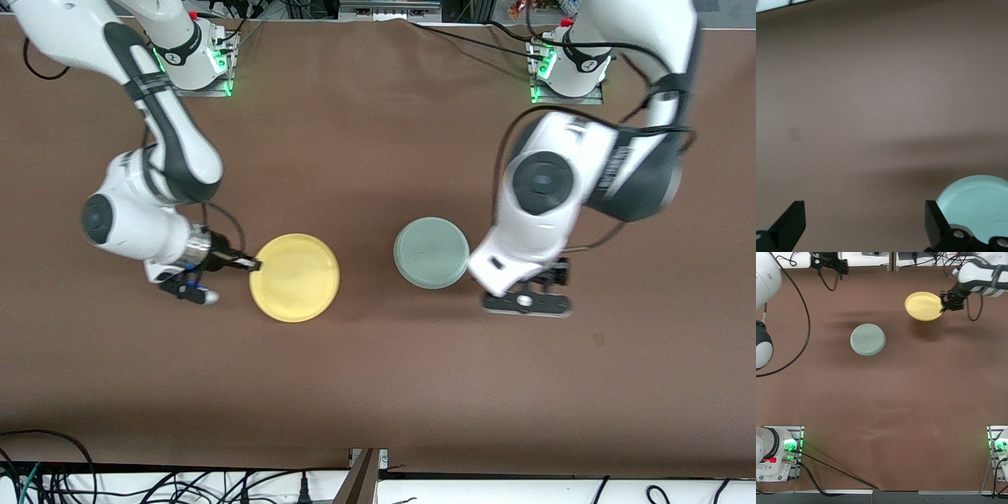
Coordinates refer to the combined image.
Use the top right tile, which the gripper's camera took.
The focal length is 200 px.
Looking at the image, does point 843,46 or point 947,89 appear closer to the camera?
point 947,89

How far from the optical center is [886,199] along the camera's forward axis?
0.431 meters

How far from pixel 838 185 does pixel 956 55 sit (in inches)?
14.16

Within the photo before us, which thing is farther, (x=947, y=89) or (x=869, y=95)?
(x=869, y=95)

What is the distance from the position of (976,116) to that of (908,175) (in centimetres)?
17.6

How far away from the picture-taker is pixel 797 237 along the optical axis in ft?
0.442

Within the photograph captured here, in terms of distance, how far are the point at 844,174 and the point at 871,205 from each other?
0.288 ft

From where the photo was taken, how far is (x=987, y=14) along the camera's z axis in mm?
367

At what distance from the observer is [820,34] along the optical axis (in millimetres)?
423

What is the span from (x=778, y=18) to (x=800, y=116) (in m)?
0.217

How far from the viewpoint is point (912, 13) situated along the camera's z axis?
0.388 m

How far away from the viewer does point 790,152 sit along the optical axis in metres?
0.460

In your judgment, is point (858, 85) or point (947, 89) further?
point (858, 85)

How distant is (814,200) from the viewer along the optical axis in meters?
0.461

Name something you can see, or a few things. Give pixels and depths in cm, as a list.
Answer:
- green plate (986,210): 37.5 cm

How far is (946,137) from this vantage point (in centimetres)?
39.9

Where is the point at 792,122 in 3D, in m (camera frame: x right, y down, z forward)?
(-0.202, -0.009, 0.453)

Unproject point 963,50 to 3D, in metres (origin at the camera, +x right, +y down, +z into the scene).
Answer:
(0.150, -0.139, 0.379)
